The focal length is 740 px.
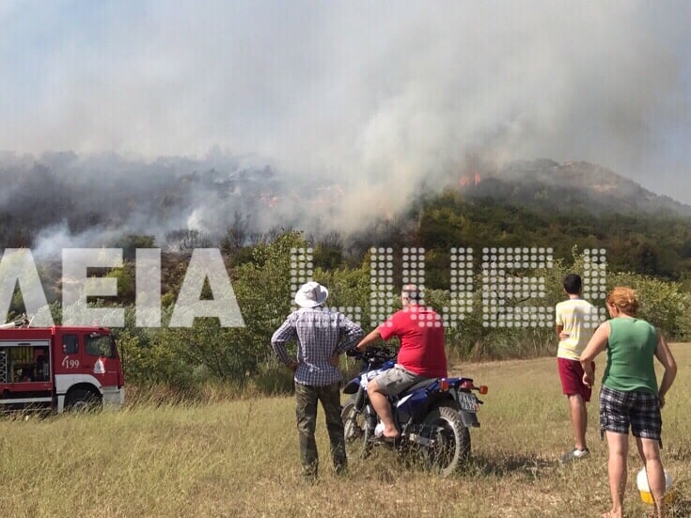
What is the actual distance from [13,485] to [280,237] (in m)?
23.7

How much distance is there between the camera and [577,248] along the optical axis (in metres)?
59.3

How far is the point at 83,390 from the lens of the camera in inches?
754

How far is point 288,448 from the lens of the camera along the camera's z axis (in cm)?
768

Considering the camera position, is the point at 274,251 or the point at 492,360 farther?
the point at 492,360

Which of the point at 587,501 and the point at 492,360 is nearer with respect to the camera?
the point at 587,501

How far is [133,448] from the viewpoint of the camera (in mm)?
7842

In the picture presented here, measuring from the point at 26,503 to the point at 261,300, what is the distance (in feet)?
73.3

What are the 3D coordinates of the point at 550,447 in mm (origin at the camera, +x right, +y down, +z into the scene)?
(2045, 1903, 7726)

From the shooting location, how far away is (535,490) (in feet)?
18.7

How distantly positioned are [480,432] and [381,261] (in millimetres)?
31687

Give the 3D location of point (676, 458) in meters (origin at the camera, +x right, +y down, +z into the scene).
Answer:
(2.86, 1.74, 6.81)

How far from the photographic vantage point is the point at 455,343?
37521 millimetres

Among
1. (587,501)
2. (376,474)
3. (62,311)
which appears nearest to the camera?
(587,501)

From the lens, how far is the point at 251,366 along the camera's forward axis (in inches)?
1105

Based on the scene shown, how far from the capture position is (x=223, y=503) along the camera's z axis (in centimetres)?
542

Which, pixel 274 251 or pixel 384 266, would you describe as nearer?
pixel 274 251

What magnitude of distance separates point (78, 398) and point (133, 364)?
34.1 feet

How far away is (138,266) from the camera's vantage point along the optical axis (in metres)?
58.9

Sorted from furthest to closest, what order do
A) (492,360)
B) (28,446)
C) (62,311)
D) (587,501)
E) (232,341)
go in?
(62,311)
(492,360)
(232,341)
(28,446)
(587,501)

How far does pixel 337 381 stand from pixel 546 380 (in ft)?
48.3

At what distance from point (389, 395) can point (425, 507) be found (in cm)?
158

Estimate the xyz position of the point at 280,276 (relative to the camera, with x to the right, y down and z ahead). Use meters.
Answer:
(-2.45, 0.67, 27.74)
